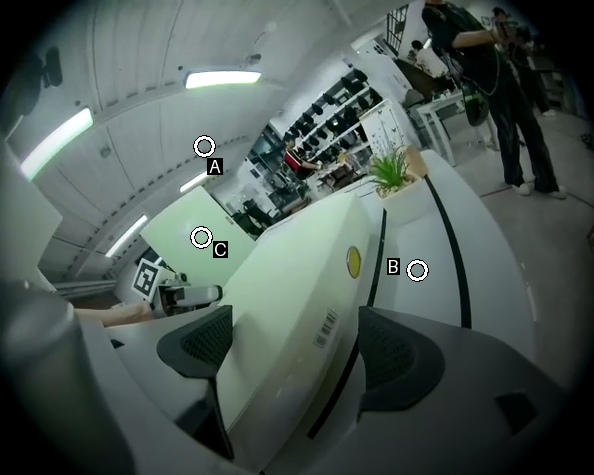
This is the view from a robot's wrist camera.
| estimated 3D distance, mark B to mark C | 49 centimeters. |
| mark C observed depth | 39 centimeters. |
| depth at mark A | 256 centimeters. |
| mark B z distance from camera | 10 centimeters. |
